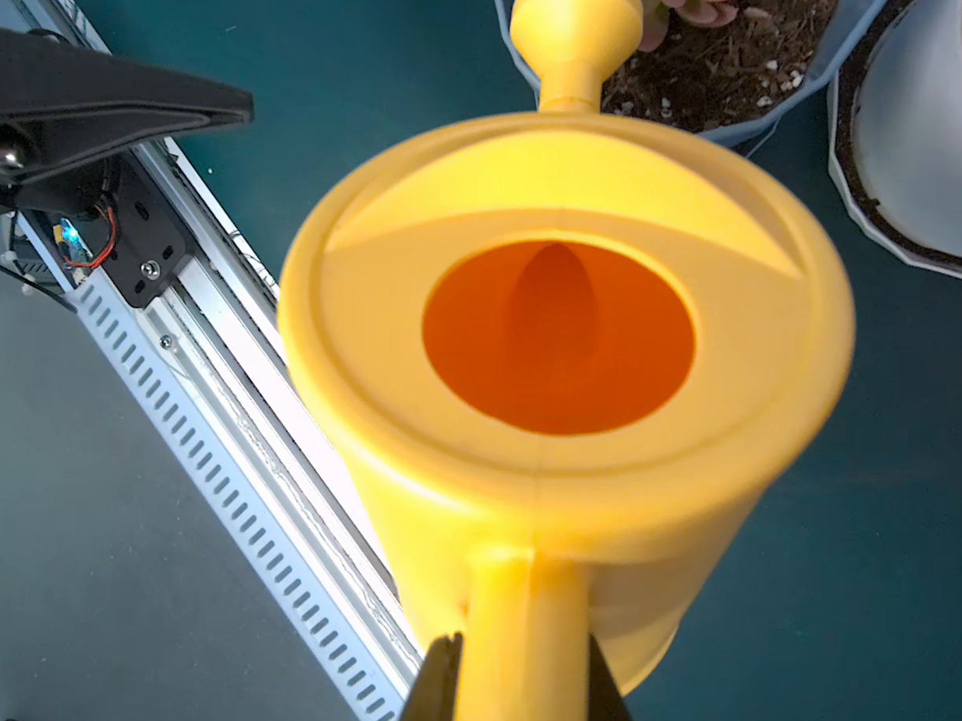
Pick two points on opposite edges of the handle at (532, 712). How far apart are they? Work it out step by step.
Real span ≈ 1.4 cm
Opposite edges: (455, 710), (587, 714)
Span in the image = √((587 - 455)² + (714 - 710)²) = 132 px
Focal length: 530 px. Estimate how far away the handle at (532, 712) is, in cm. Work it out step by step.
Depth = focal length × real span / span in the image = 530 × 1.4 / 132 = 5.6 cm
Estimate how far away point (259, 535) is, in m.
0.396
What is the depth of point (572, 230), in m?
0.093
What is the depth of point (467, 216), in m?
0.094
